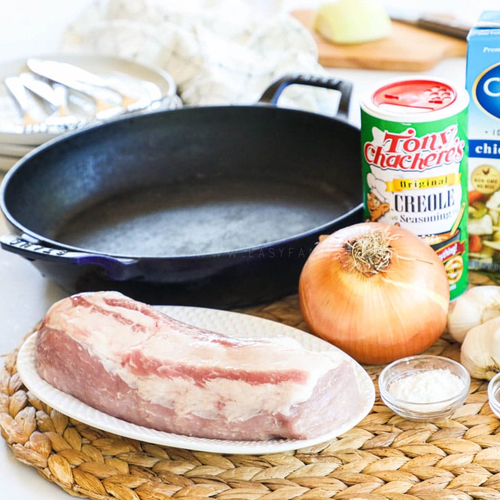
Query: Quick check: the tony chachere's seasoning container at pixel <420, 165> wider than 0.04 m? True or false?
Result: True
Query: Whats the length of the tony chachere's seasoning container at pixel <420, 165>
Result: 0.145 m
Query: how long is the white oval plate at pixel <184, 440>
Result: 0.208 m
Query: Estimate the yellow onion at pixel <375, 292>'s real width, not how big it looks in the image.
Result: 0.088 m
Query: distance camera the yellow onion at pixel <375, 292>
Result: 0.747 m
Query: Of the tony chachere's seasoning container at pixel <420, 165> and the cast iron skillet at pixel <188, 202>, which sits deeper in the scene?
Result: The cast iron skillet
